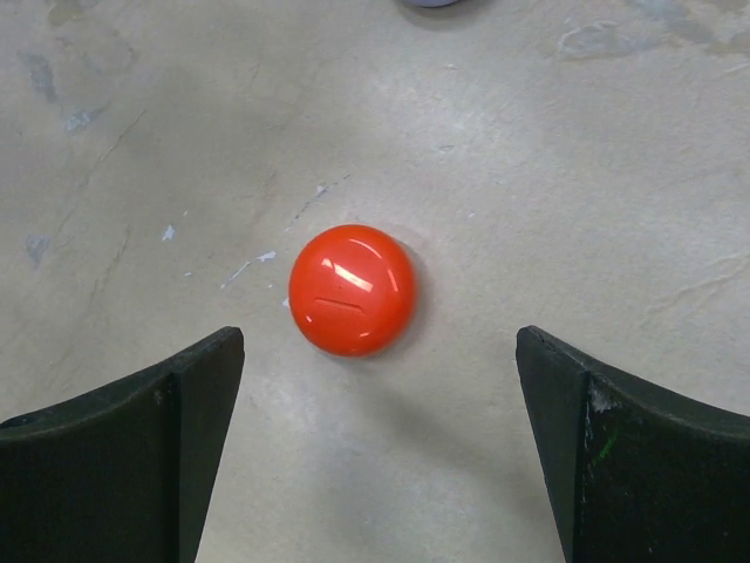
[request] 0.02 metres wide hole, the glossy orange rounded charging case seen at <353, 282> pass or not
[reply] No
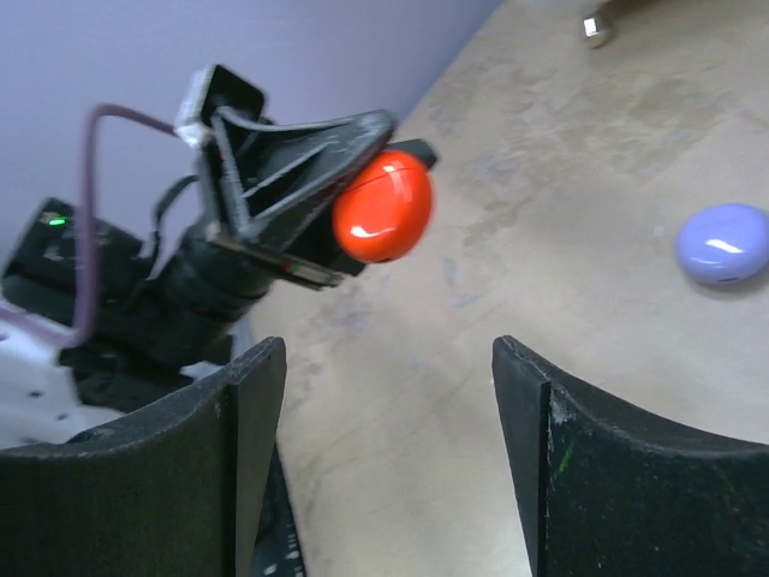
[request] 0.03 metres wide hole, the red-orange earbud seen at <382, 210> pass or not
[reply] No
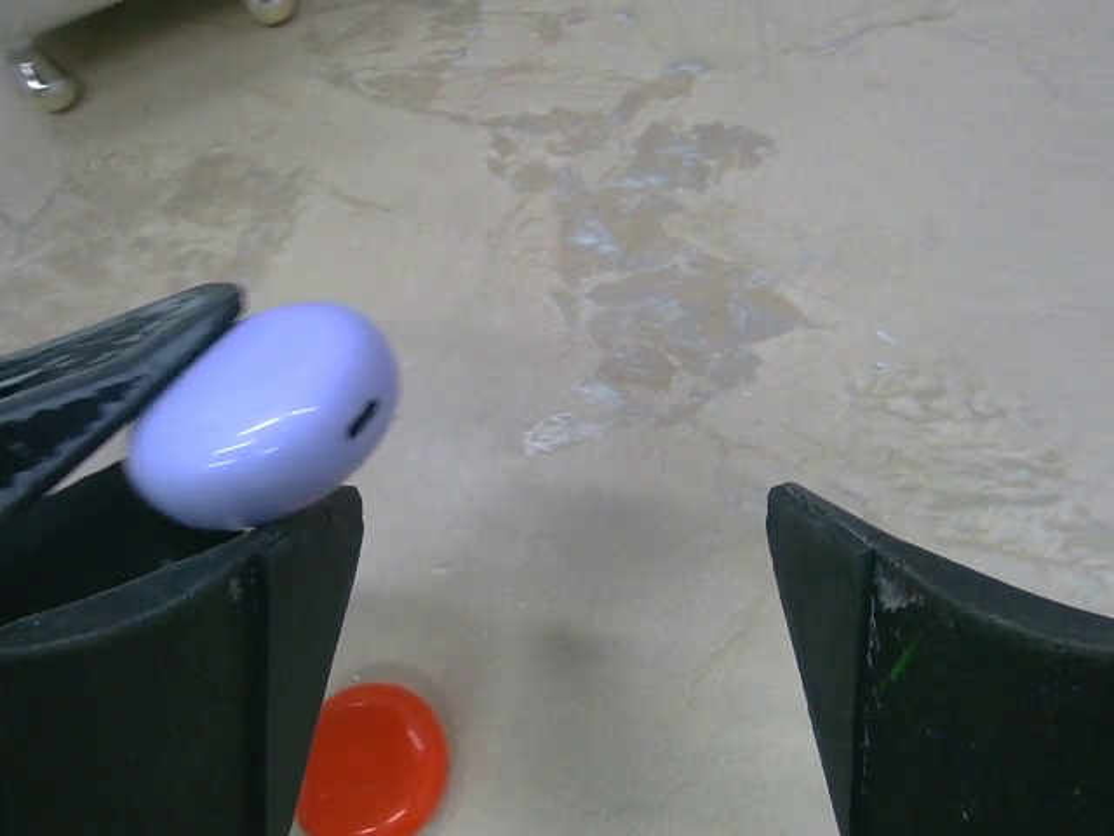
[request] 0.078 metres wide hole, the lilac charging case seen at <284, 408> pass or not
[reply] Yes
